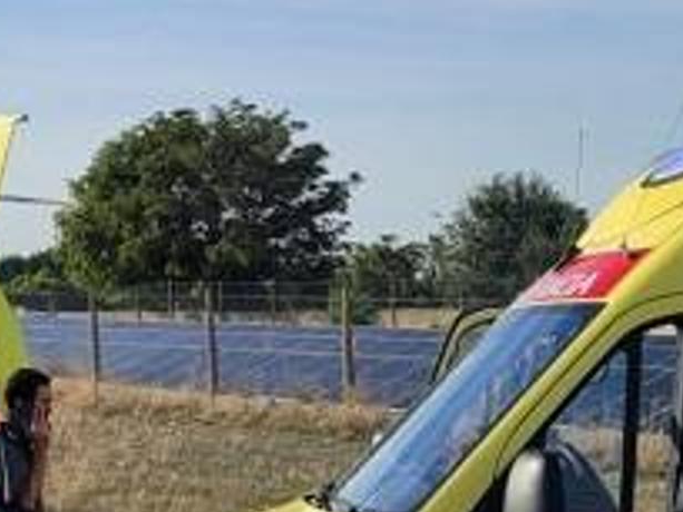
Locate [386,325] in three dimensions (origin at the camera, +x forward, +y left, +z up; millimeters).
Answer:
(31237, -672, -1065)

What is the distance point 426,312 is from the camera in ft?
104

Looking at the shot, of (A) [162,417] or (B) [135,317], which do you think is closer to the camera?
(A) [162,417]

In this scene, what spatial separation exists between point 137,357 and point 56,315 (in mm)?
4774

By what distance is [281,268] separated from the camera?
6698 cm

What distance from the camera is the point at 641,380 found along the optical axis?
652 cm

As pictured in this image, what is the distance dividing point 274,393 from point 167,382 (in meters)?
2.79

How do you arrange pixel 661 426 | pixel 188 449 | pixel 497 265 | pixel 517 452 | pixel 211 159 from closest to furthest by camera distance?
1. pixel 517 452
2. pixel 661 426
3. pixel 188 449
4. pixel 497 265
5. pixel 211 159

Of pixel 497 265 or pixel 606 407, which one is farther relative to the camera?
pixel 497 265

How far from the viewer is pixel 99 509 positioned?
55.8ft

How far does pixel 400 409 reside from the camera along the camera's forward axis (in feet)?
76.6

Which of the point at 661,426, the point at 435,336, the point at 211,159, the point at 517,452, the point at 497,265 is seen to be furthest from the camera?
the point at 211,159

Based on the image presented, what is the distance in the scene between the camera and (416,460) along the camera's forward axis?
21.4 ft

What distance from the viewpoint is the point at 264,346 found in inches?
1134

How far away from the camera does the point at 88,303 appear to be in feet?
101

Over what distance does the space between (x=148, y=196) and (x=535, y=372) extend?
60.5 m

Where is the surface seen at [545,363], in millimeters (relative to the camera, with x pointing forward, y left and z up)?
(6336, -625, -331)

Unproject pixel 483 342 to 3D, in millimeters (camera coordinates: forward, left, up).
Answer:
(6855, -470, -288)

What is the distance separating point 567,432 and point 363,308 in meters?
22.6

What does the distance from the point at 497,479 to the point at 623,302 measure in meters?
0.67

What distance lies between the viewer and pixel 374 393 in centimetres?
2511

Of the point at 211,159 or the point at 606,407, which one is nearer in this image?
the point at 606,407

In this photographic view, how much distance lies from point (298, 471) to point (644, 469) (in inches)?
491
